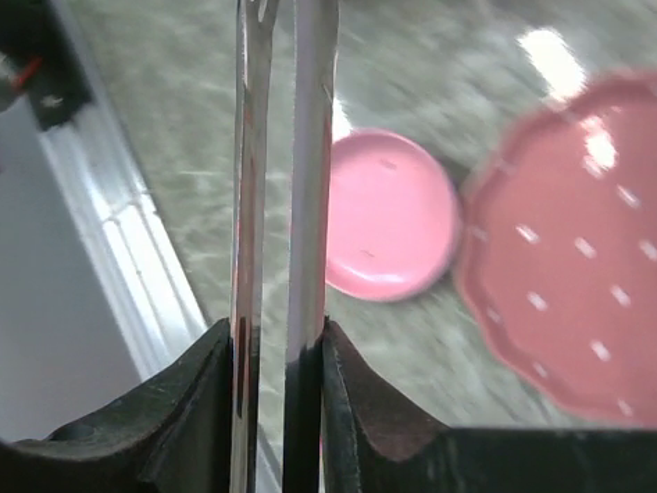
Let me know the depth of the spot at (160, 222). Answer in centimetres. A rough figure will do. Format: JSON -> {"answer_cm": 46}
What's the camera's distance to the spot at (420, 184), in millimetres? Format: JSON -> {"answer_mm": 358}
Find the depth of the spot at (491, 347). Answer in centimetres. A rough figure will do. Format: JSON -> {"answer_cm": 34}
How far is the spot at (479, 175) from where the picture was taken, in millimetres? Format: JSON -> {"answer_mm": 336}
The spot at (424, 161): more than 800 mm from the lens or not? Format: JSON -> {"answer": false}
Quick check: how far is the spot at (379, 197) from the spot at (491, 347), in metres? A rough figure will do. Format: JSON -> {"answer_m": 0.12}
